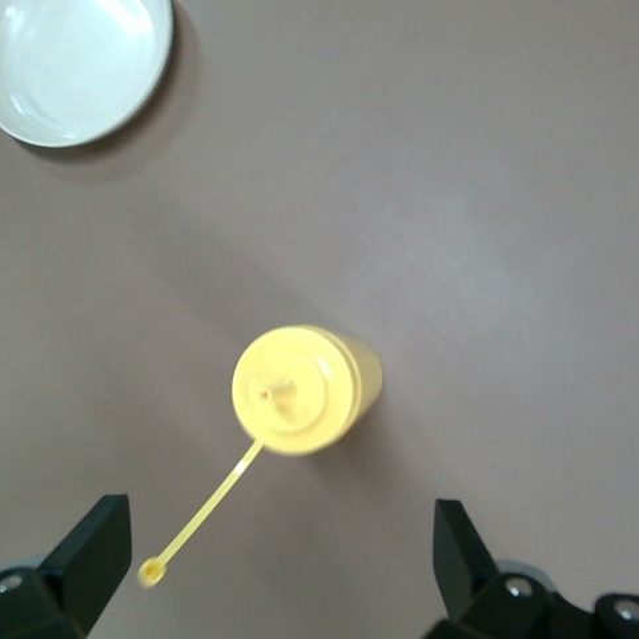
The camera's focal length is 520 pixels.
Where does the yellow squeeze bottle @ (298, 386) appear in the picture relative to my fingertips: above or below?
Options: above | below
above
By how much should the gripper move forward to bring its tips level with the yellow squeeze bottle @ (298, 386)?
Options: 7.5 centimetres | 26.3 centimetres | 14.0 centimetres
7.5 centimetres
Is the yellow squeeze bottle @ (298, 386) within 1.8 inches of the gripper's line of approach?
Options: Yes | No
Yes
